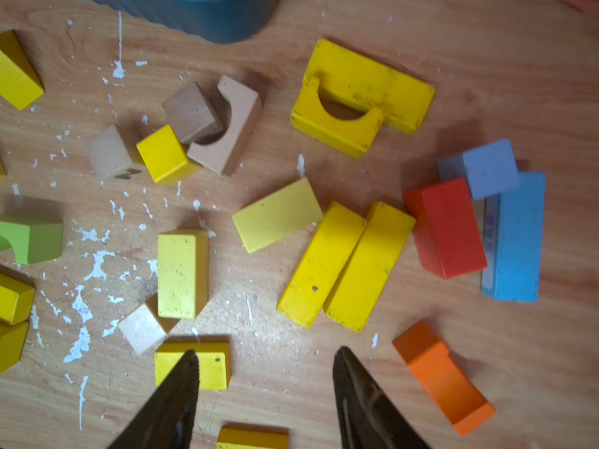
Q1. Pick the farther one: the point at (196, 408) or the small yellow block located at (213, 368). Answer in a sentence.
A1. The small yellow block located at (213, 368), it's more distant.

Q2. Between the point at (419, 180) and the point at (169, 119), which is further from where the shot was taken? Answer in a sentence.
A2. The point at (419, 180) is farther.

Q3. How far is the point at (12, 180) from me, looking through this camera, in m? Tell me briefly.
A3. 0.197 metres.

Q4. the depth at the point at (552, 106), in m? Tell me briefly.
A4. Roughly 0.209 metres.

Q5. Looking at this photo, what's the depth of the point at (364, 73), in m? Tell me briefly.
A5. 0.188 metres, roughly.

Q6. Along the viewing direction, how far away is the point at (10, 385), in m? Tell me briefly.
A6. Depth: 0.208 metres.

